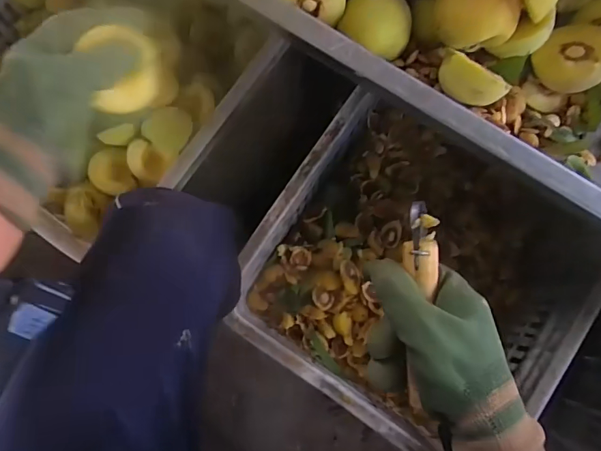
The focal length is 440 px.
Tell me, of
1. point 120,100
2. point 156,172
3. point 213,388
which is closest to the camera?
point 120,100

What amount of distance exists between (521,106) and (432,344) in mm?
235

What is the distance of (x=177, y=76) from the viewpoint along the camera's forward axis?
51.7 cm

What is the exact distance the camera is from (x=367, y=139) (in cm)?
60.9

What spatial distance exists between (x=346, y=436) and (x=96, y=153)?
564 mm

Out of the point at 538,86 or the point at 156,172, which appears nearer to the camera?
the point at 538,86

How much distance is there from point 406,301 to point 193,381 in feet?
0.578

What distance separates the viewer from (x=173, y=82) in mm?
511

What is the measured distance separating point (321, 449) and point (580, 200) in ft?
1.832

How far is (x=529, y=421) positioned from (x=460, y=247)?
13.97 inches

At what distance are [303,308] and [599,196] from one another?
1.139 feet

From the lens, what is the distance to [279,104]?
753 millimetres

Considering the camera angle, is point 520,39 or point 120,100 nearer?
point 120,100

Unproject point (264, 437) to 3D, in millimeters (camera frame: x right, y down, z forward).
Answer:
(-59, 344, 695)

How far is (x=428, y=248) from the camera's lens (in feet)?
0.997

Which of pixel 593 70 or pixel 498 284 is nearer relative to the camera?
pixel 593 70

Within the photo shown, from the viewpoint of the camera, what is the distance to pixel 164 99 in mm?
502

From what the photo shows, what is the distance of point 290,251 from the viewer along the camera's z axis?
57.6 centimetres

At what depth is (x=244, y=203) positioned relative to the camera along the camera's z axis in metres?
0.796

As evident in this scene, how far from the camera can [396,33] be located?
0.363 meters

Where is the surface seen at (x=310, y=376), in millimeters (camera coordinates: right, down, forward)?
(10, 162, 462)

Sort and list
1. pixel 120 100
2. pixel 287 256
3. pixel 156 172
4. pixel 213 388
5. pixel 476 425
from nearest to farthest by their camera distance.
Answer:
pixel 476 425
pixel 120 100
pixel 156 172
pixel 287 256
pixel 213 388

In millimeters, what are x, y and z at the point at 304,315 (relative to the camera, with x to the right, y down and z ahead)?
(5, 117, 561)
